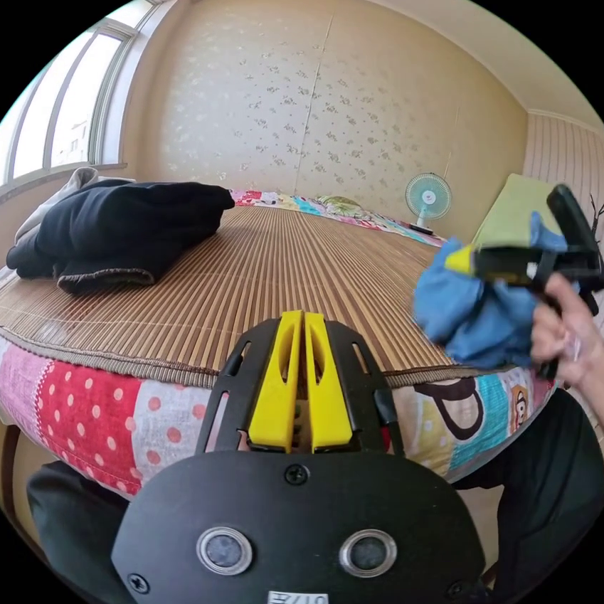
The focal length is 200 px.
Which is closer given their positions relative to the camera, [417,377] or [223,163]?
[417,377]

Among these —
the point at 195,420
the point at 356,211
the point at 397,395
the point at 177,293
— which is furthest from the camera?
the point at 356,211

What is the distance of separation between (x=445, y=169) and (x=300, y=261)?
6.567ft

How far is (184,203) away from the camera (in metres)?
0.288

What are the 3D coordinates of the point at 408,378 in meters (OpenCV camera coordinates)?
(0.087, 0.061, 0.143)

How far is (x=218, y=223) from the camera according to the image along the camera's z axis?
1.321 ft

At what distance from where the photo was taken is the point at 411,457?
0.336 ft

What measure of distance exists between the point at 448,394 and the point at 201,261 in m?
0.332

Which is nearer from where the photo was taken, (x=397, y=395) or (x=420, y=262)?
(x=397, y=395)

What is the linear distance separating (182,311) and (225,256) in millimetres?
150

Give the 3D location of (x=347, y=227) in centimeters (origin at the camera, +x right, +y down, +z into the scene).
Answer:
(17.8, -29.7, 75.8)

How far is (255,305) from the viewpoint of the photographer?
0.649ft

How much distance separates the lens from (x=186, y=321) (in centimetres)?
15.5

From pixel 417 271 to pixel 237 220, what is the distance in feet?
1.628

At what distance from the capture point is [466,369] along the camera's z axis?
157mm

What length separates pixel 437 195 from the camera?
1.175 m

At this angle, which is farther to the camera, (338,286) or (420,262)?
(420,262)

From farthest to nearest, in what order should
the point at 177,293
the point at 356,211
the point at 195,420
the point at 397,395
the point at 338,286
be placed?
the point at 356,211 > the point at 338,286 > the point at 177,293 > the point at 397,395 > the point at 195,420

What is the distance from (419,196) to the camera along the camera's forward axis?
4.161 feet

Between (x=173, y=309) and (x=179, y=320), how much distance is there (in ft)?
0.064

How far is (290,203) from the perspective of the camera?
114.4cm

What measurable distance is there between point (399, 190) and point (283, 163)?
96.5 cm

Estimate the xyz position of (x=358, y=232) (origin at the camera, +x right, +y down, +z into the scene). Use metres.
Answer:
(0.209, -0.265, 0.719)
